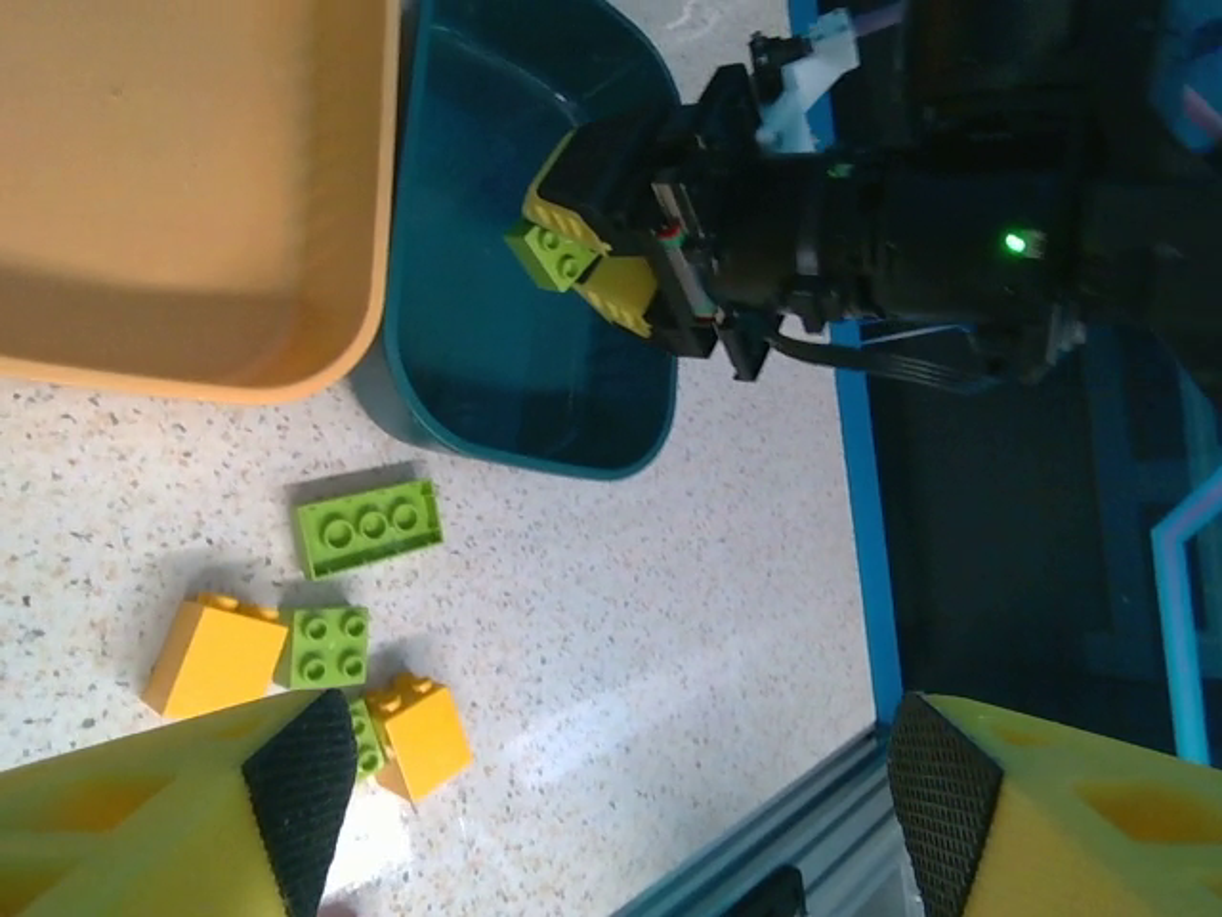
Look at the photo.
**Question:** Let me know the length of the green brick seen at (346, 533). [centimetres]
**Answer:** 6

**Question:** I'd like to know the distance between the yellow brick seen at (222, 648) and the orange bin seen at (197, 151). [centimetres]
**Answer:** 20

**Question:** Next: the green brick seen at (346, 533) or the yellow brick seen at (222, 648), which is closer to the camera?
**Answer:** yellow brick

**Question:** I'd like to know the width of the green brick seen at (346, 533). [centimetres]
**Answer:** 3

